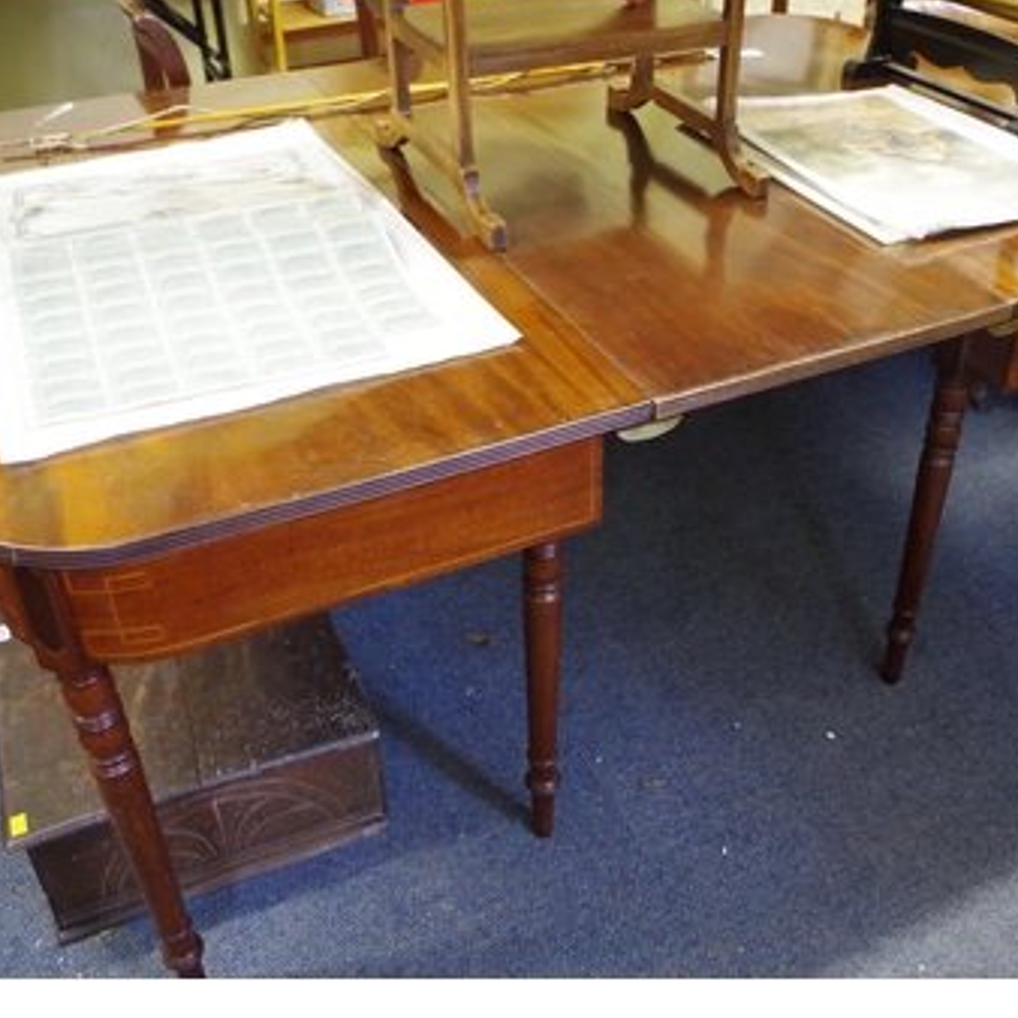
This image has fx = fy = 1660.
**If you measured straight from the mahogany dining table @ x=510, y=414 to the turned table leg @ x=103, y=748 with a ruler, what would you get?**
2.0 ft.

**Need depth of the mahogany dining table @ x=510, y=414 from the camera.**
6.3 ft.

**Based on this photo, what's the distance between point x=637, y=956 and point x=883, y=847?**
1.5 ft.

